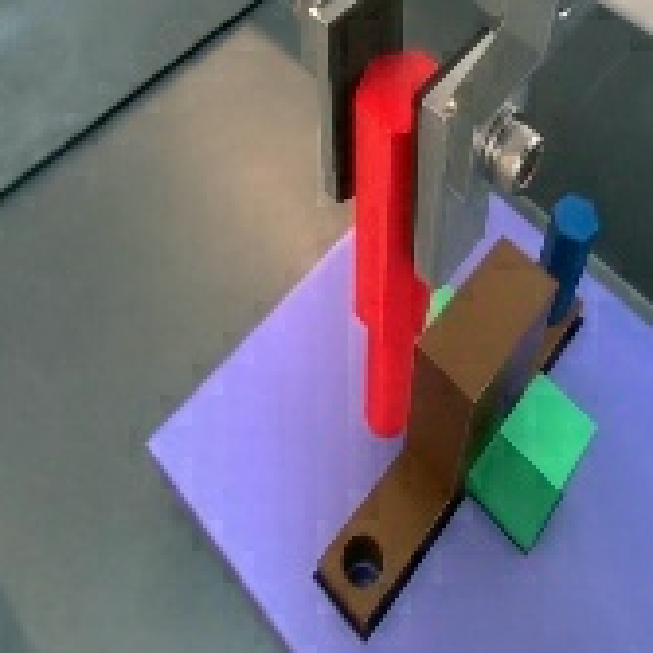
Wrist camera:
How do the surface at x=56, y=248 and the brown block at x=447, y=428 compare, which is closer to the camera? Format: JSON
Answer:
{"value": "brown block at x=447, y=428"}
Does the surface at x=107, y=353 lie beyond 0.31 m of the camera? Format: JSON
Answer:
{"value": true}
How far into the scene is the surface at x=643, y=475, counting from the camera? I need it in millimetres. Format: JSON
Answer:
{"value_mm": 297}
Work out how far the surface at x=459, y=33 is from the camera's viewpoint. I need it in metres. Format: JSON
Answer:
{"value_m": 0.444}
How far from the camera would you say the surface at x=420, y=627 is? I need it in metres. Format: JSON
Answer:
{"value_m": 0.272}
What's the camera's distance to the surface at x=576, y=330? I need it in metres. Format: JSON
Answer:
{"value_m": 0.334}
